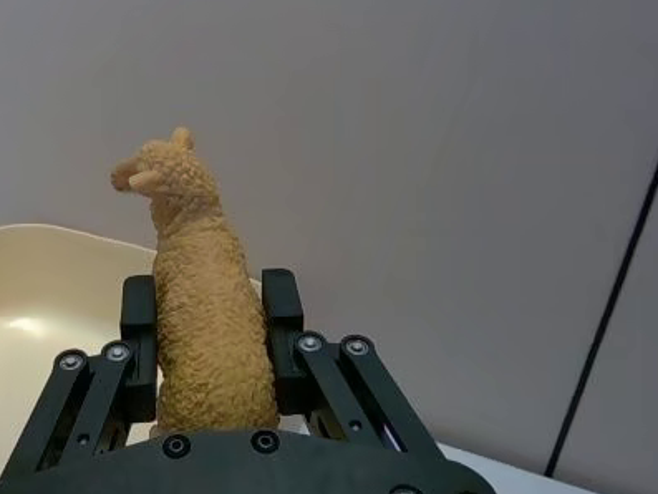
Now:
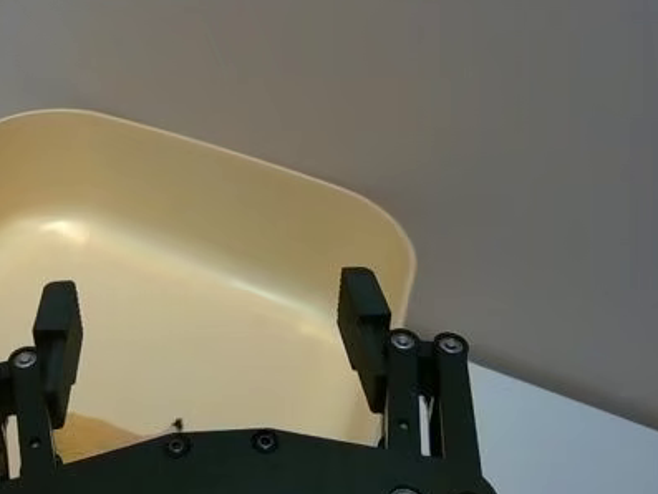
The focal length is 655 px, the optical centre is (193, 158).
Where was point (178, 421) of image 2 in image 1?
hidden
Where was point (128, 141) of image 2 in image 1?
[81, 248]
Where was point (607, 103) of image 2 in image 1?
[431, 202]
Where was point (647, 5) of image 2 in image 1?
[441, 132]
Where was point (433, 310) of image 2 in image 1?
hidden
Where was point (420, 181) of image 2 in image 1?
[310, 269]
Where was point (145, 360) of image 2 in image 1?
hidden
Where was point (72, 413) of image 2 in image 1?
hidden
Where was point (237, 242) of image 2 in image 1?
hidden
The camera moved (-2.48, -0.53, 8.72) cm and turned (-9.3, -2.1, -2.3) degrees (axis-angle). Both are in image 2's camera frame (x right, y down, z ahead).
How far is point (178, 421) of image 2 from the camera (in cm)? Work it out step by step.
Match in image 1: hidden, so can't triangulate
Estimated depth ≈ 30.7 cm
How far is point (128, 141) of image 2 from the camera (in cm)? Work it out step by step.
Match in image 1: (81, 248)
Lens distortion: small
Corrected for the turn = (81, 248) rotated by (9.3, 2.1, 2.3) degrees = (105, 137)
Disparity in x = 105 − 128 = -23 px
Pixels from centre = 105 − 193 = -88 px
Depth = (focal length × move right − pixels from centre × move ahead) / disparity = (655 × (-2.48) − (-88) × 8.72) / (-23) = (-1624.4 − (-767.36)) / (-23) = -857.04 / (-23) = 37.3 cm
